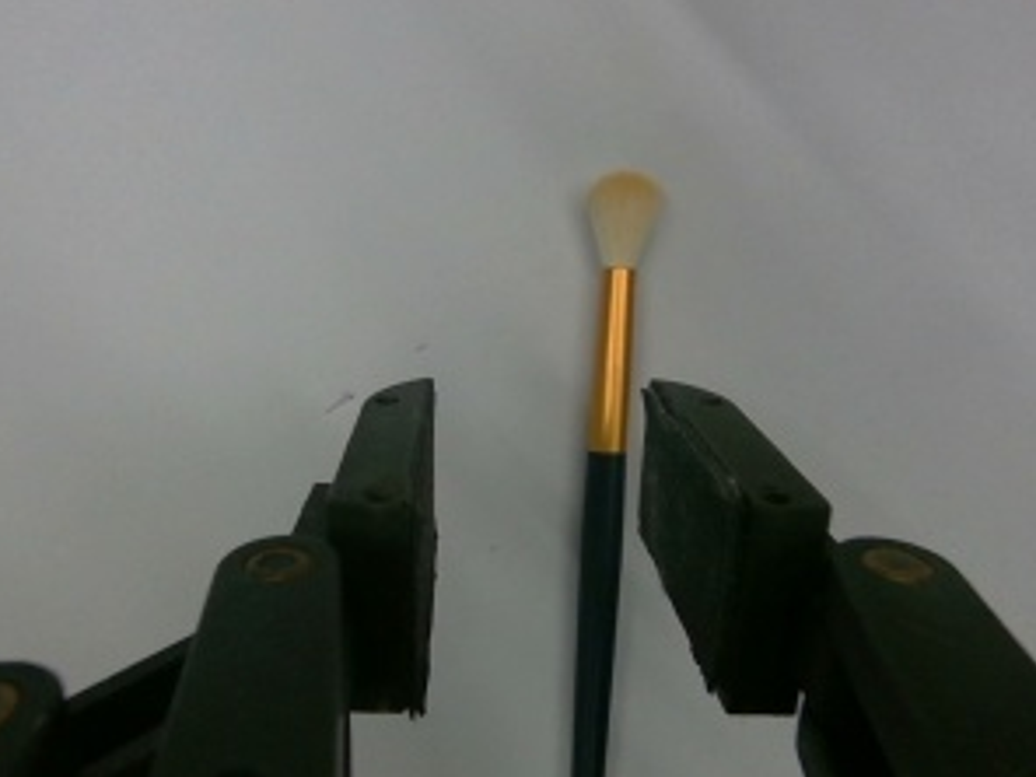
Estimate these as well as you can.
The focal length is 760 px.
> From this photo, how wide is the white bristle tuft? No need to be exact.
1 cm.
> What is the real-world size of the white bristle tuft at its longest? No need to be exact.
2 cm.
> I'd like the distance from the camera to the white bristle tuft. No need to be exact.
14 cm.
